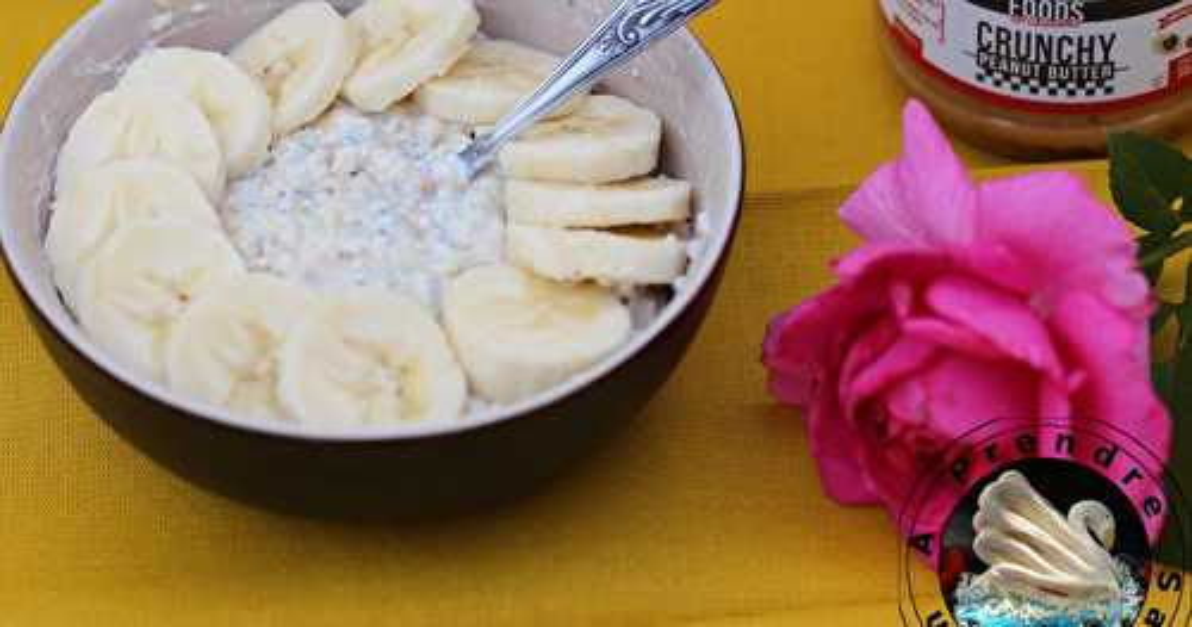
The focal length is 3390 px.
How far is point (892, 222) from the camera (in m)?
0.634
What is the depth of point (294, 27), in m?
0.703
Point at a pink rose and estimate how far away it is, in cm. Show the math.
Location: (961, 318)
Edge pixels: (775, 394), (1133, 251)
Size in the image = √((1133 − 775)² + (394 − 251)²) = 386 px
Actual size ≈ 7.0 cm
Depth = focal length × actual size ÷ size in the image = 3390 × 7.0 ÷ 386 = 61.5 cm
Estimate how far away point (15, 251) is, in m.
0.648
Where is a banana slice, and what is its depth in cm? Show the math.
Location: (528, 330)
Edge pixels: (447, 327), (630, 330)
Size in the image = √((630 − 447)² + (330 − 327)²) = 183 px
Actual size ≈ 3.5 cm
Depth = focal length × actual size ÷ size in the image = 3390 × 3.5 ÷ 183 = 64.8 cm
